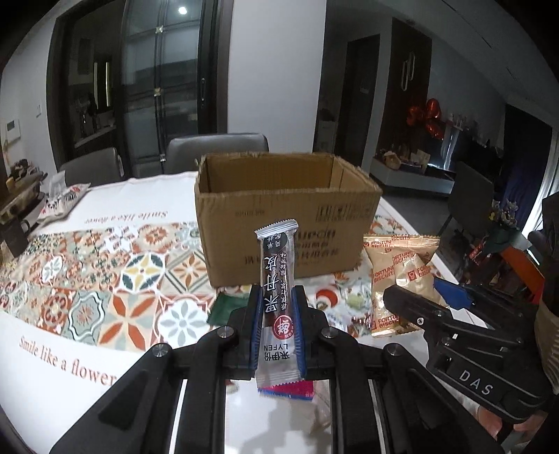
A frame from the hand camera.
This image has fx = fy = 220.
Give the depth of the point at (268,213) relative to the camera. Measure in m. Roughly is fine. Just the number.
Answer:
0.23
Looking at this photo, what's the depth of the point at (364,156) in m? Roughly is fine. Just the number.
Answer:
2.57
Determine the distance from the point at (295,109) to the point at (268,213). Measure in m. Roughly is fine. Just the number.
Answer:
1.30
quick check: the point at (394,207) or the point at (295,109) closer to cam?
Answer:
point at (295,109)
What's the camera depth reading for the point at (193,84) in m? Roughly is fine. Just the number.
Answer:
1.08
